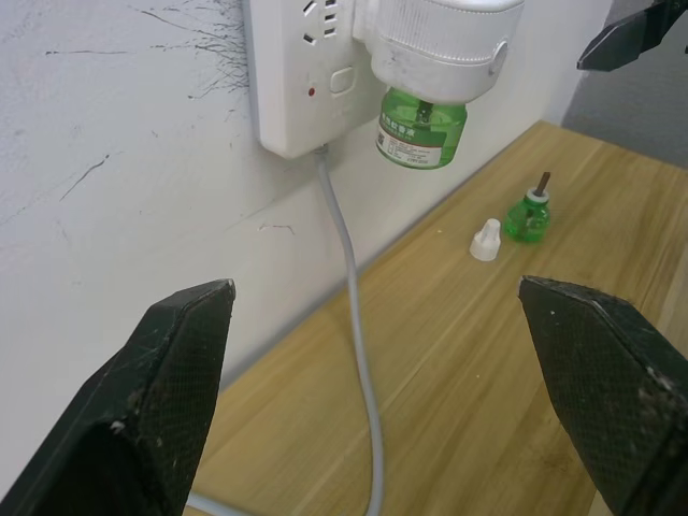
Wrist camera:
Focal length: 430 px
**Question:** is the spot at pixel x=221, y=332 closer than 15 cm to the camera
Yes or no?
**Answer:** yes

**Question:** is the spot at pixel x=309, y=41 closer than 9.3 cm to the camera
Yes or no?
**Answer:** no

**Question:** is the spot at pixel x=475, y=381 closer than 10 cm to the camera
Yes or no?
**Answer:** no

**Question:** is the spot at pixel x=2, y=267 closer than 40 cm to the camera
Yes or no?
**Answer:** yes

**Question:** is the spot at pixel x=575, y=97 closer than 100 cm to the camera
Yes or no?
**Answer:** yes

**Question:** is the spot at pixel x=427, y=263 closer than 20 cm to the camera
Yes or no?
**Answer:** no

